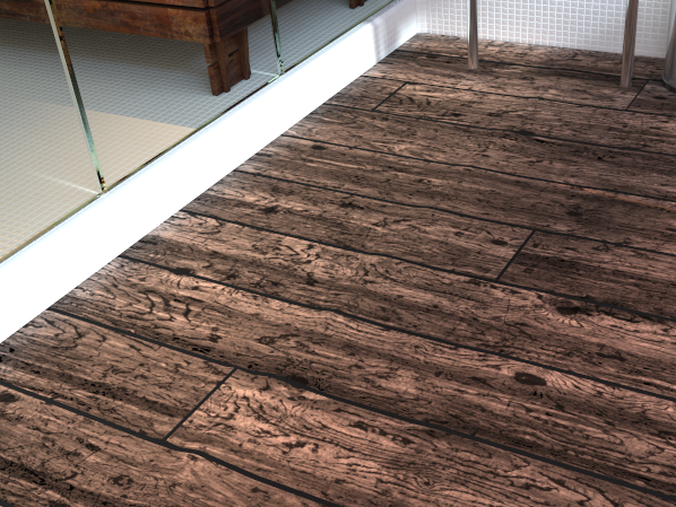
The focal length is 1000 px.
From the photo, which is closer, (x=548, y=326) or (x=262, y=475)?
(x=262, y=475)

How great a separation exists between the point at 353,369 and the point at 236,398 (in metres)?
0.20

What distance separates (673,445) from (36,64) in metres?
1.26

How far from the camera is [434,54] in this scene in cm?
293

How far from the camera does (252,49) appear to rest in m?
2.39

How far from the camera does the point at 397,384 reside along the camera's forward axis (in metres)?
1.67

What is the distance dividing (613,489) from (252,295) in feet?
2.56

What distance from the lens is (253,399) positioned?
5.49 ft

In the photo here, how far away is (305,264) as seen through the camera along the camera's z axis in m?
2.01

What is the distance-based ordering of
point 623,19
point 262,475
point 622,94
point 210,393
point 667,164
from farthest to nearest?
point 623,19
point 622,94
point 667,164
point 210,393
point 262,475

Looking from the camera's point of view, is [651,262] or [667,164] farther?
[667,164]

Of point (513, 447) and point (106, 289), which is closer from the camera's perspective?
point (513, 447)

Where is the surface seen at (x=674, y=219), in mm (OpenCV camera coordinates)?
(680, -69, 2034)

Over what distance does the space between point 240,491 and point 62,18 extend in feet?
3.06

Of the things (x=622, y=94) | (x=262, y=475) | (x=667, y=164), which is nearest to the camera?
(x=262, y=475)

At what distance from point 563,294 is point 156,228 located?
88 cm

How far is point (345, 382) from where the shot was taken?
1690 mm

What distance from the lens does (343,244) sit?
206 cm

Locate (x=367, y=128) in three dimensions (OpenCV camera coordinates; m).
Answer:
(0.08, -0.32, 2.53)

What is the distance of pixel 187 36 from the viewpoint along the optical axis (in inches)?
85.2

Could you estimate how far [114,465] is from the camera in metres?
1.57

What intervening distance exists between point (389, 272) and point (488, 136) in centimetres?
63

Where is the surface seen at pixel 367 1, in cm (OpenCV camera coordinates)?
(9, -72, 284)
